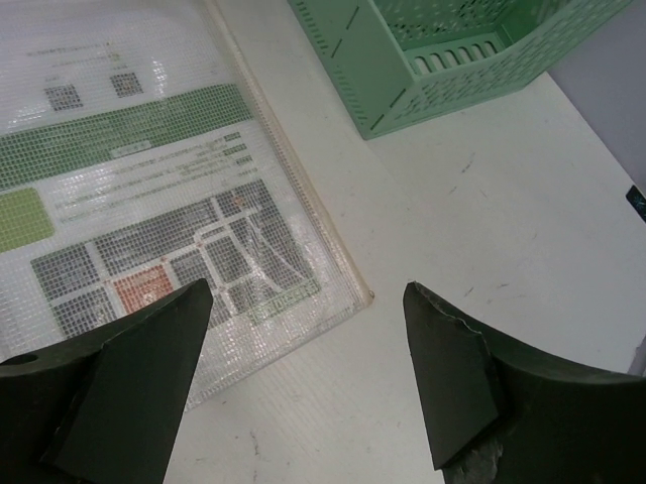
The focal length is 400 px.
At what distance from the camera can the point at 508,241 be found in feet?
1.33

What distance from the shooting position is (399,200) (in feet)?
1.21

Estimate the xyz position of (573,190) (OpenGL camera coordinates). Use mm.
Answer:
(298, 69, -466)

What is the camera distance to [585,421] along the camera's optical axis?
0.05m

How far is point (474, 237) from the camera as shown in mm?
390

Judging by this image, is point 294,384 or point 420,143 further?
point 420,143

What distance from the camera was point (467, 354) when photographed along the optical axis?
8.6 centimetres

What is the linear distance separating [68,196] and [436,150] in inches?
12.96

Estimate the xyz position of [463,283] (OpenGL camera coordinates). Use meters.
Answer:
(0.131, -0.034, -0.369)

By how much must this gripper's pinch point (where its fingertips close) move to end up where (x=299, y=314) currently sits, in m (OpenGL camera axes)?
(-0.012, -0.034, -0.154)

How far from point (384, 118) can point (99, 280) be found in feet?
0.85

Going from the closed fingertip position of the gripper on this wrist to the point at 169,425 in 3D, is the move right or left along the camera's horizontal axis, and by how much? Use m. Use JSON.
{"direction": "left", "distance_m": 0.037}

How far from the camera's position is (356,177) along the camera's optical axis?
36.1 cm

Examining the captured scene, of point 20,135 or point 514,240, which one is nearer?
point 20,135

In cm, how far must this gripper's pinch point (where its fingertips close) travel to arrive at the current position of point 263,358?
15.5

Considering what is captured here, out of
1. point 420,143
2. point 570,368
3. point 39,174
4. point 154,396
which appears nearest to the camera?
point 570,368

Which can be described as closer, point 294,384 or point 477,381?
point 477,381

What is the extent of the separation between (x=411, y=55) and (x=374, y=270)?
247 millimetres

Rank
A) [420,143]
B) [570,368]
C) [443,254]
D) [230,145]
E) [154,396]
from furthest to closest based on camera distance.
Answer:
1. [420,143]
2. [443,254]
3. [230,145]
4. [154,396]
5. [570,368]

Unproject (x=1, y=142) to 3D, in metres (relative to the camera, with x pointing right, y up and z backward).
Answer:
(-0.218, 0.071, -0.264)

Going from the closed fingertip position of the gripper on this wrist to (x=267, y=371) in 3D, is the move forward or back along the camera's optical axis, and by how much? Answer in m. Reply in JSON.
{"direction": "forward", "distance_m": 0.135}

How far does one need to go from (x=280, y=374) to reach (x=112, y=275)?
0.443 feet

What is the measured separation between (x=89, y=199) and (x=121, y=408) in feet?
0.77

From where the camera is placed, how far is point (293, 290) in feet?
1.01

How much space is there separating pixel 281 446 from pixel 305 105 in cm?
28.5

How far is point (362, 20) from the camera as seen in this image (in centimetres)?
31.1

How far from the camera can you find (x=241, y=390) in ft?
0.90
